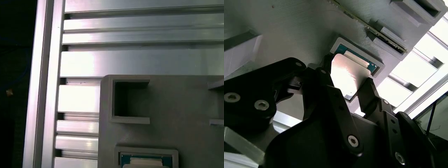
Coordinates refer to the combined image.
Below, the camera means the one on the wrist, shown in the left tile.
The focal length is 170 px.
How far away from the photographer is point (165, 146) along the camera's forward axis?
0.16 m

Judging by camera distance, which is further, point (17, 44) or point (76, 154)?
point (17, 44)

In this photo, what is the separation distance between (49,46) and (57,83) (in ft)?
0.15

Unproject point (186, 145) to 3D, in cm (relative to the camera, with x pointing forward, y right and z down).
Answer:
(15.8, 7.2, 5.9)

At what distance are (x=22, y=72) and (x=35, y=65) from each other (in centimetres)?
99.2

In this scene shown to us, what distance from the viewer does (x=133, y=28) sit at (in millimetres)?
187

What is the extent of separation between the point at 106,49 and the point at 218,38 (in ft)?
0.40

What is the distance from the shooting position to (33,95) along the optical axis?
0.18 metres

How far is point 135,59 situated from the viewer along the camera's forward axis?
0.592ft

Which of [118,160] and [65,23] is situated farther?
[65,23]

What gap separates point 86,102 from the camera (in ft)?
0.59

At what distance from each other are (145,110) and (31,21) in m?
1.18

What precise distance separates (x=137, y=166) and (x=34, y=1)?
129.0 centimetres

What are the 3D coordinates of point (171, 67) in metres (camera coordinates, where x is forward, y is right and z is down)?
(0.176, 0.063, -0.017)

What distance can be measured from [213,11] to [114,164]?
192mm

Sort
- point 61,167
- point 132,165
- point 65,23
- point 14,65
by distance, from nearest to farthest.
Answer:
point 132,165 → point 61,167 → point 65,23 → point 14,65

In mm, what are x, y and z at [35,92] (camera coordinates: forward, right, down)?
(182, -85, 10)

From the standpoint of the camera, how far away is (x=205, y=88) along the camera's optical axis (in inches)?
6.48

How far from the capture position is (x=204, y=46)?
17.8cm

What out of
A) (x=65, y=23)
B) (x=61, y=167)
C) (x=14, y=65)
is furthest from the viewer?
(x=14, y=65)

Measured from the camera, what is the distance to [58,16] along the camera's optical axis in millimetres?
197

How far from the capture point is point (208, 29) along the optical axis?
179 mm

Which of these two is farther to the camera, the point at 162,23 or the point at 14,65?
the point at 14,65
